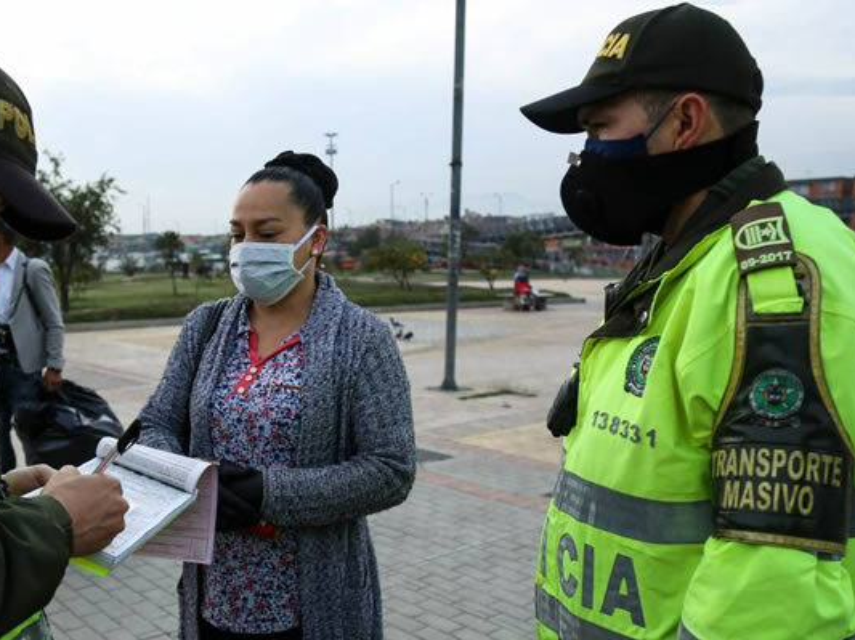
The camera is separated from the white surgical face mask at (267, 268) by 160.3 cm.
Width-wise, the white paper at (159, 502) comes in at 18.4 cm.
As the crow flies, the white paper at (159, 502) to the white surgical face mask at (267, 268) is 47.1 cm.
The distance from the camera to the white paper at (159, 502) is 125.1 cm.
